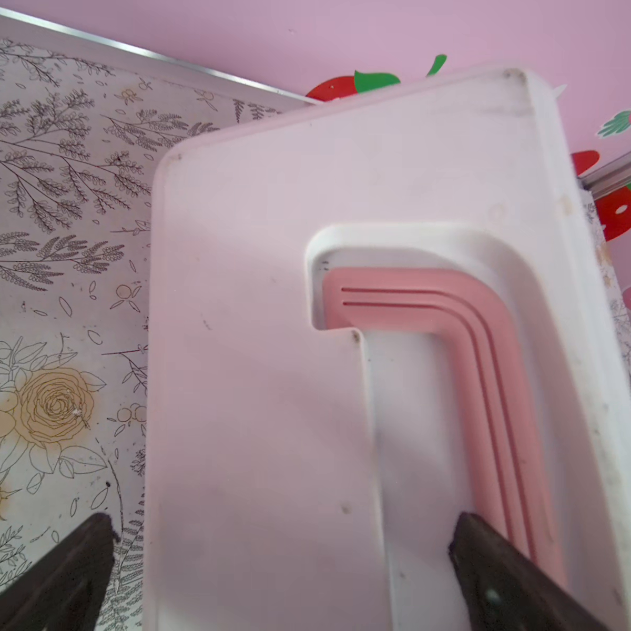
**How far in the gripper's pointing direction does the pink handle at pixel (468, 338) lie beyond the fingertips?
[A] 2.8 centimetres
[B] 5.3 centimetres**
A

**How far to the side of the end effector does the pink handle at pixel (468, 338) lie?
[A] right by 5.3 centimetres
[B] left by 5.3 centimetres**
A

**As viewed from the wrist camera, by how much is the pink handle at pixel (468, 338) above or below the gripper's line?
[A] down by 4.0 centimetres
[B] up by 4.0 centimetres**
B

